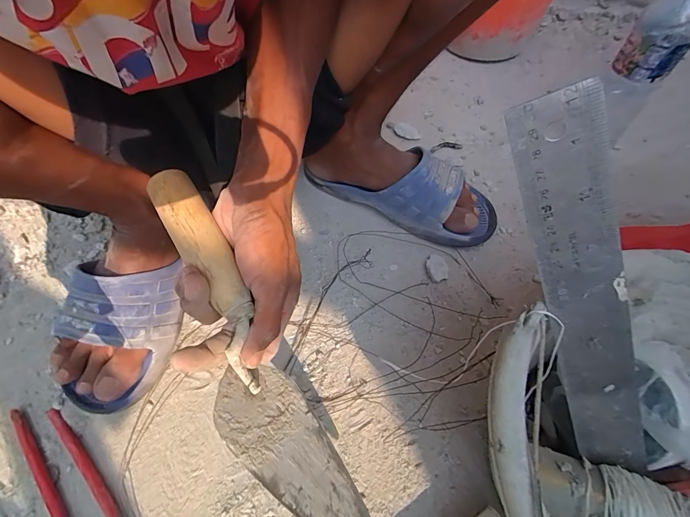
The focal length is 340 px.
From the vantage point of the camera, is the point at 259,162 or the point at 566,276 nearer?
the point at 566,276

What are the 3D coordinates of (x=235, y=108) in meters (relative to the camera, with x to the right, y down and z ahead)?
(-0.096, -0.131, 0.292)

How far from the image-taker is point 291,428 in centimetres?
24.3

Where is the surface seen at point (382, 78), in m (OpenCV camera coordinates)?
(0.038, -0.180, 0.336)

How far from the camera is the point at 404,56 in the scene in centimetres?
30.5

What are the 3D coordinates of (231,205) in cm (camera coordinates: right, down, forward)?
(-8.5, -4.0, 25.3)

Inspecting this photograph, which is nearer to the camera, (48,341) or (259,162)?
(259,162)

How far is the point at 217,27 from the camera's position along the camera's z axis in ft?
0.657

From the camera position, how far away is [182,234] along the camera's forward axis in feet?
0.787

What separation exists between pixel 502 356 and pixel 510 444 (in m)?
0.044

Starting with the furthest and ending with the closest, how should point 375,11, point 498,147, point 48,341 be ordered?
point 498,147
point 48,341
point 375,11

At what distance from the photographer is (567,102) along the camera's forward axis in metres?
0.146

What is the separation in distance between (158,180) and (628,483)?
375 millimetres

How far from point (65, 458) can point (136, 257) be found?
0.623 feet

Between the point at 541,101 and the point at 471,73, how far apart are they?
0.563 m

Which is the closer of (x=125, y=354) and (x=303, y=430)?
(x=303, y=430)

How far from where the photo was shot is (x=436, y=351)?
0.351 meters

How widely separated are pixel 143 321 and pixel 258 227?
187mm

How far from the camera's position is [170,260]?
0.358 m

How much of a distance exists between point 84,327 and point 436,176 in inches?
16.23

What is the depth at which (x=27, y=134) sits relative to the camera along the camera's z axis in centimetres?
21.2

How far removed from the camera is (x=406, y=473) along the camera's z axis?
0.293 m

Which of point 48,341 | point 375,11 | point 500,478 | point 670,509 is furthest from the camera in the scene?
point 48,341
